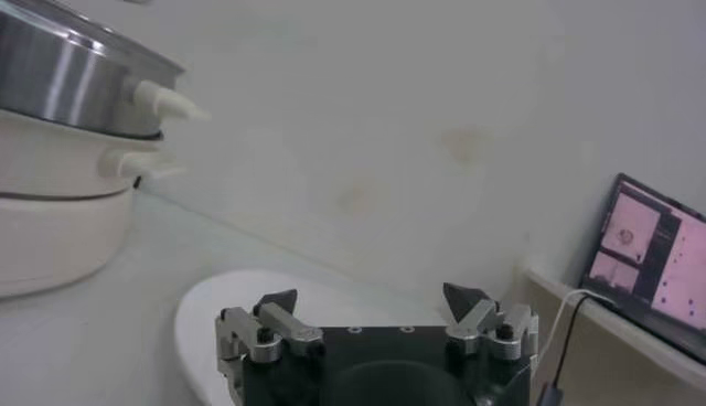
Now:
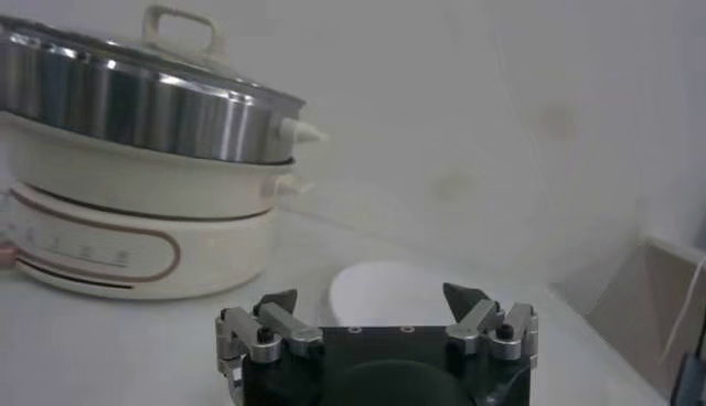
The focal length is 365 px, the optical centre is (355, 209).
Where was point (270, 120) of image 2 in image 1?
[125, 80]
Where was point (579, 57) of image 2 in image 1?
[489, 92]
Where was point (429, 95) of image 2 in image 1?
[344, 100]
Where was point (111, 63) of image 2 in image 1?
out of view
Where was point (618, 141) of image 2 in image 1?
[513, 177]
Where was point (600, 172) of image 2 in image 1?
[495, 204]
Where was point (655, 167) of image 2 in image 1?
[540, 205]
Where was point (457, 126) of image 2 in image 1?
[368, 137]
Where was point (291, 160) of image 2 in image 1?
[158, 137]
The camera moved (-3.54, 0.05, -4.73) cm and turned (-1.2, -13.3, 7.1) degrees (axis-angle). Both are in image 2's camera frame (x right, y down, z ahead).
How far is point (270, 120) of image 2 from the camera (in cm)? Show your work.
In image 1: (125, 80)
Lens distortion: small
Corrected for the turn = (125, 80) rotated by (1.2, 13.3, -7.1) degrees = (216, 108)
Disparity in x = 216 - 270 = -54 px
Pixels from centre = 216 - 355 = -139 px
Depth = (focal length * move right - pixels from centre * move ahead) / disparity = (365 * (-3.54) - (-139) * (-4.73)) / (-54) = (-1292.1 - 657.47) / (-54) = -1949.57 / (-54) = 36.1 cm
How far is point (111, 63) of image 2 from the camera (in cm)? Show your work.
In image 1: out of view, so can't triangulate
Estimated depth ~ 28.0 cm
